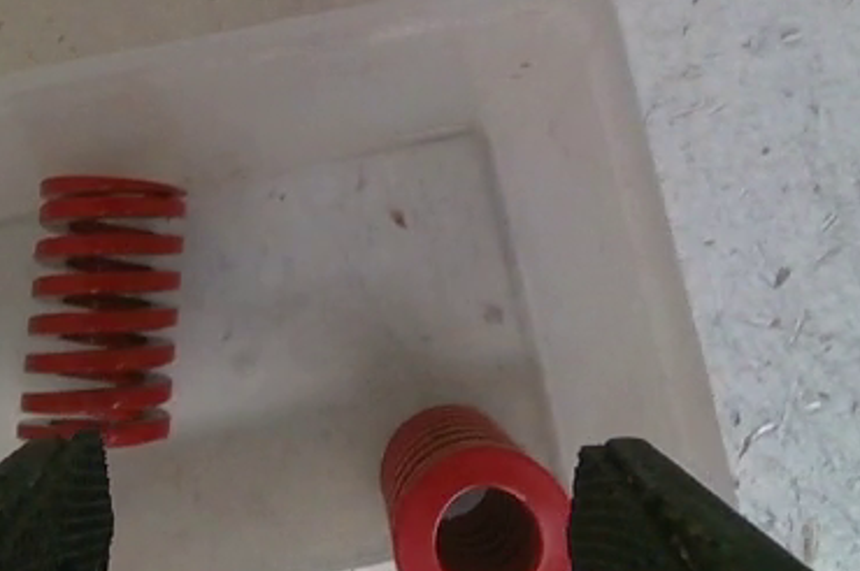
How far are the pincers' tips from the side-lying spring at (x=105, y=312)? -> 8.9 centimetres
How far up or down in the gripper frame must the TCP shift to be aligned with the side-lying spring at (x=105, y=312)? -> down: 2.6 centimetres
